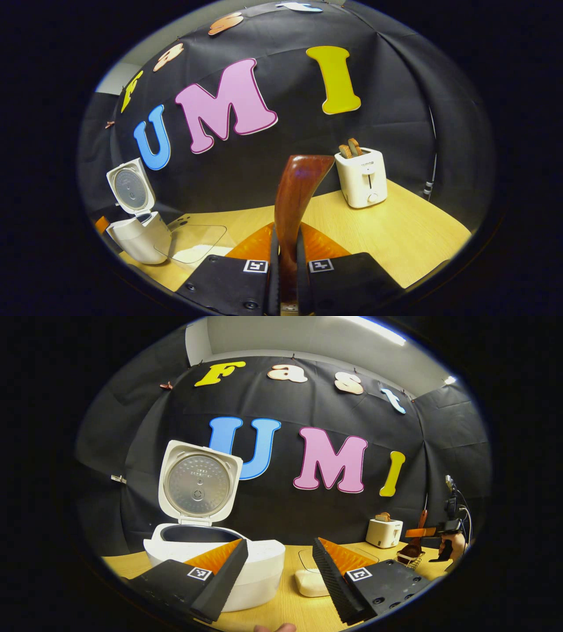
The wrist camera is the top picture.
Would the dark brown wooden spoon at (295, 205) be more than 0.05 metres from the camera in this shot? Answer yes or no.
Yes.
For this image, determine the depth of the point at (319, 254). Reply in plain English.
In camera coordinates, the point at (319, 254) has a depth of 7.4 centimetres.
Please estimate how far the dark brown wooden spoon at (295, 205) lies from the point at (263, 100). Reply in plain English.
Measured point to point, the dark brown wooden spoon at (295, 205) and the point at (263, 100) are 42.1 centimetres apart.
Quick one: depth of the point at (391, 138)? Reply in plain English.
In camera coordinates, the point at (391, 138) has a depth of 42.2 centimetres.
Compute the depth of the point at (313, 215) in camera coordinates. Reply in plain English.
The point at (313, 215) lies at roughly 42.6 centimetres from the camera.
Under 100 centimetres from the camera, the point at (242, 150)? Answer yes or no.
Yes.
